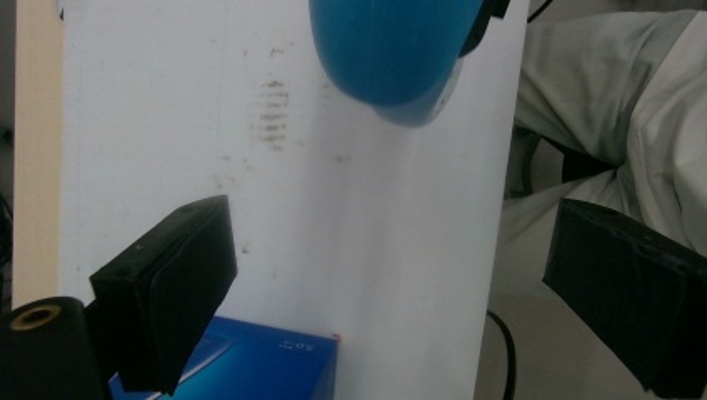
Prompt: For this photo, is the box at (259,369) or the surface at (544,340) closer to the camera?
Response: the box at (259,369)

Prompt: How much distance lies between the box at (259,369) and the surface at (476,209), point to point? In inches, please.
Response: roughly 9.7 in

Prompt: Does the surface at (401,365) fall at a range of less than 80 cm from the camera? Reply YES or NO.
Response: YES

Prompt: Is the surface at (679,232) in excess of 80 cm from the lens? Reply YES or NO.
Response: NO

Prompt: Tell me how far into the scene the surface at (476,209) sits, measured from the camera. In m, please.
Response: roughly 0.351 m

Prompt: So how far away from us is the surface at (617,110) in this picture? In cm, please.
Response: roughly 43.9 cm

